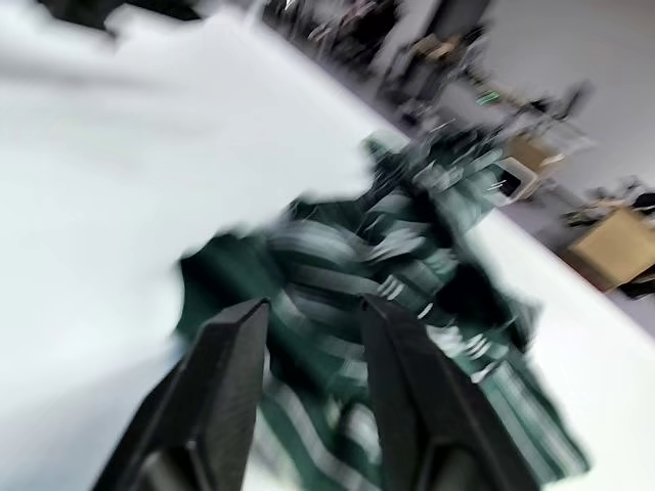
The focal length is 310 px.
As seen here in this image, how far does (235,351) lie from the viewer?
0.069 meters

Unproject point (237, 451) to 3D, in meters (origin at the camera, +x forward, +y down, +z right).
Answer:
(0.065, 0.039, -0.018)

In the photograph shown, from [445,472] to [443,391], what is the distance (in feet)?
0.043

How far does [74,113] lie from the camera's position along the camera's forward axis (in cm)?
23.5

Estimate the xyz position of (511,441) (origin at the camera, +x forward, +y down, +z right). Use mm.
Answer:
(53, 30, 32)

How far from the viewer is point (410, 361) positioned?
64 millimetres

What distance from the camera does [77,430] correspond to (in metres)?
0.117

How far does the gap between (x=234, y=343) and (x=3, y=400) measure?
0.375 ft

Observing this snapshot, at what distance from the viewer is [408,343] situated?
0.228 feet

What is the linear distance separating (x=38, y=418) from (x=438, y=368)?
145 millimetres

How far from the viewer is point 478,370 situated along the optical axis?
0.205 metres

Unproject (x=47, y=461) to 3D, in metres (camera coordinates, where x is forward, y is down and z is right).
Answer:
(0.108, 0.070, -0.099)

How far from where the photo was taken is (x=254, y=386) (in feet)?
0.251

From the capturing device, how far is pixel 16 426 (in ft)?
0.362

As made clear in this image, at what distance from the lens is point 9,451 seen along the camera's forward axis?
0.105 m
